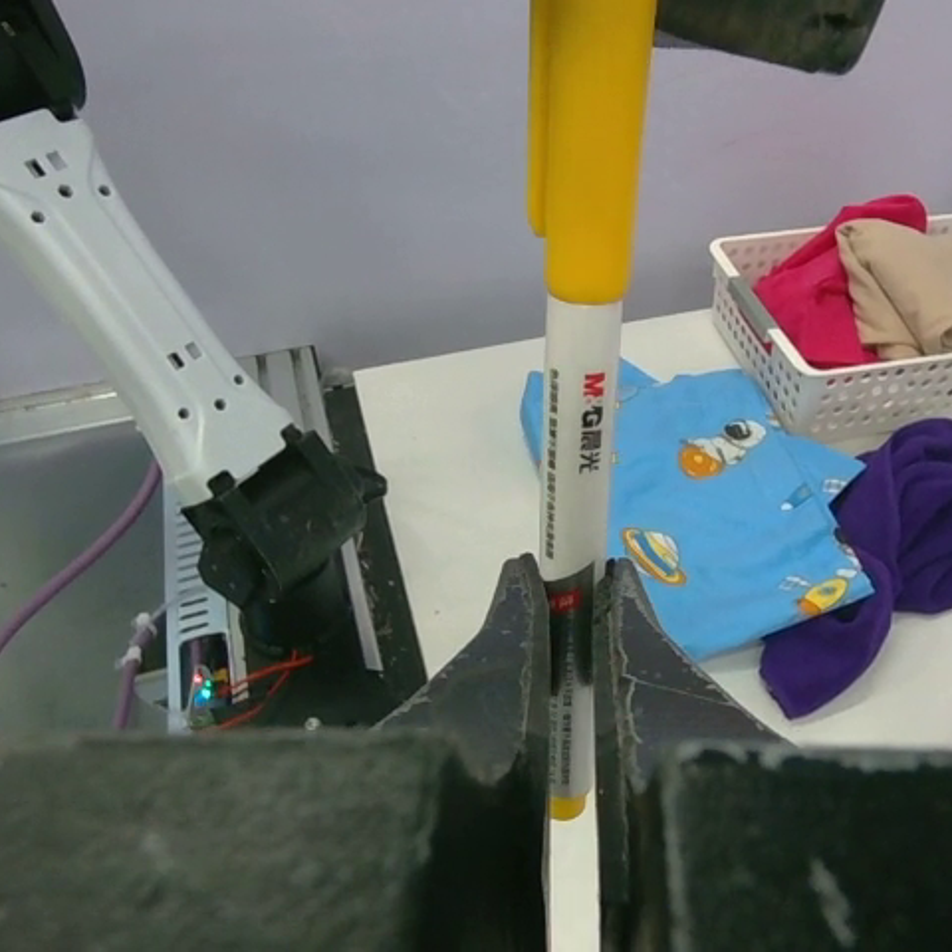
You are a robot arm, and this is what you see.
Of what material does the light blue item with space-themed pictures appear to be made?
It appears to be made of fabric.
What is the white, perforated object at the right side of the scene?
A storage basket
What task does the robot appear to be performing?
Holding an object in its gripper
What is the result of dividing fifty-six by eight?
Fifty-six divided by eight is seven.
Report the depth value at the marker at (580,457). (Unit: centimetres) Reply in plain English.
Close to 11.8 cm.
